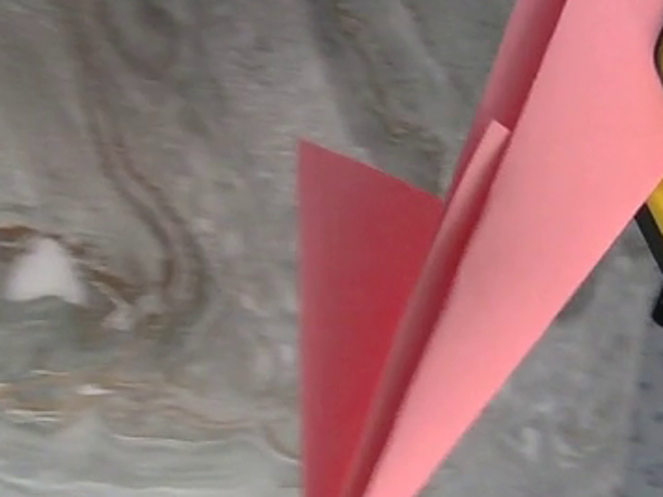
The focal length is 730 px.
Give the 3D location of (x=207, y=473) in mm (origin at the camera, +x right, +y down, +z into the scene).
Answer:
(-43, 79, 253)

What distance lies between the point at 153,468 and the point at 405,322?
0.153 metres

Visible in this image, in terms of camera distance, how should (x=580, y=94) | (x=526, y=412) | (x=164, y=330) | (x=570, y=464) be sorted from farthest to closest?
(x=570, y=464) → (x=526, y=412) → (x=164, y=330) → (x=580, y=94)

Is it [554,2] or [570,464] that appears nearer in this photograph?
[554,2]

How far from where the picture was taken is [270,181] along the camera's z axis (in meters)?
0.267

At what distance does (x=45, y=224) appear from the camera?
20.2 centimetres

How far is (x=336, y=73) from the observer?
0.951 feet

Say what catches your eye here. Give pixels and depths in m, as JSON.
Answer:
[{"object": "paper plane", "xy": [505, 293], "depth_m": 0.118}]

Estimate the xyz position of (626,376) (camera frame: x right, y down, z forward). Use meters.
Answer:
(0.263, 0.114, 0.632)

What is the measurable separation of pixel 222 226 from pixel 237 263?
0.049ft

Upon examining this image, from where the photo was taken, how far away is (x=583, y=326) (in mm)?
532

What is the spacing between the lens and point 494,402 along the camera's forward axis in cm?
42.6

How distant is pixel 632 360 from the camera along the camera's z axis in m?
0.637

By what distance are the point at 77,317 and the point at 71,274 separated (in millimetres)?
12

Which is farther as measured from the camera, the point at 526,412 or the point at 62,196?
the point at 526,412

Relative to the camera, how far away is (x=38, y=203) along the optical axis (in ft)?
0.654

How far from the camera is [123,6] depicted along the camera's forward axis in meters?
0.216
